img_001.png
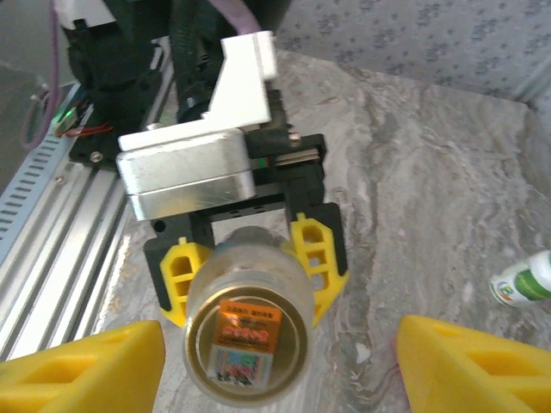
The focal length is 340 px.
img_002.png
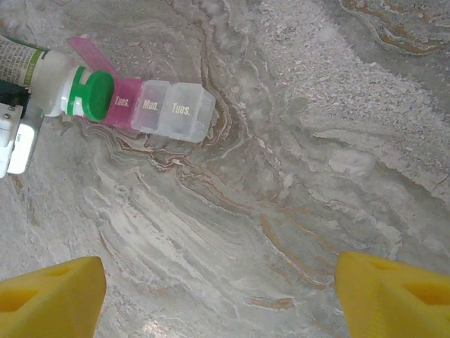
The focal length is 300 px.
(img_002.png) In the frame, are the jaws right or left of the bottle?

right

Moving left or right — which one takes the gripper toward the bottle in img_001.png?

right

